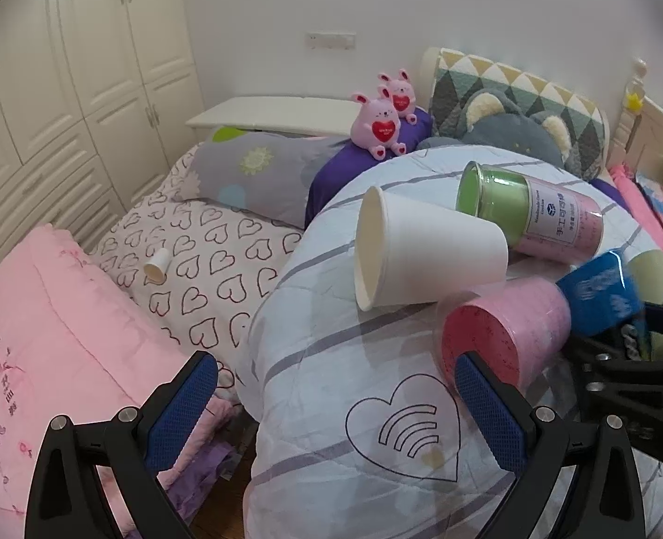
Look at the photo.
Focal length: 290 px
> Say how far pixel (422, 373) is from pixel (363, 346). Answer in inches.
About 1.5 inches.
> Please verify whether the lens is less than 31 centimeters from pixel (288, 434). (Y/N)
Y.
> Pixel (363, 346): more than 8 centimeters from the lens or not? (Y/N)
Y.
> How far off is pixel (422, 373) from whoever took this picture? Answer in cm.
About 15.1 centimeters.
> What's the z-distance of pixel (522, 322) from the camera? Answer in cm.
About 10.7 centimeters.
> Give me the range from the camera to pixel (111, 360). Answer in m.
About 0.364 meters.
